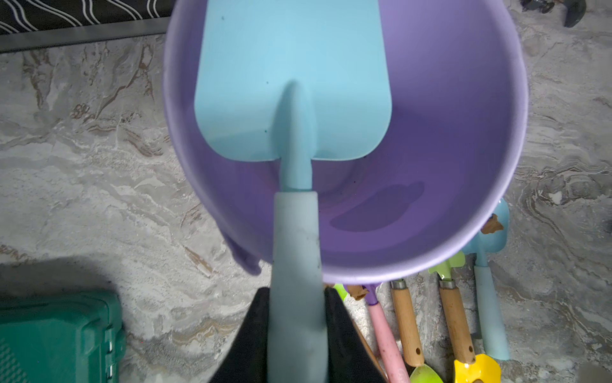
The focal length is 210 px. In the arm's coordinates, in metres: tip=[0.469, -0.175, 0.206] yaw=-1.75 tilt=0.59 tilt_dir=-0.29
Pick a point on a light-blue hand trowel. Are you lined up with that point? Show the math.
Light-blue hand trowel: at (294, 92)
Going straight down, the gripper lands at: (301, 302)
Offset right in the picture ≈ -0.003 m
Offset up in the picture ≈ 0.093 m
Picture right, in the arm's axes = (cos(yaw), sin(yaw)) = (cos(-1.75), sin(-1.75)) = (-0.178, -0.984)
Picture up, in the arm's axes = (-sin(yaw), cos(yaw)) = (0.984, -0.178)
Move = offset right × picture right + offset up × picture up = -0.003 × (-0.178, -0.984) + 0.093 × (0.984, -0.178) = (0.092, -0.014) m
Target = tip + move = (0.469, -0.175) + (0.092, -0.014) = (0.561, -0.189) m
Distance to move = √(0.092² + (-0.014)²) = 0.093 m
Lined up (within 0.02 m)? 0.093 ≥ 0.02, so no
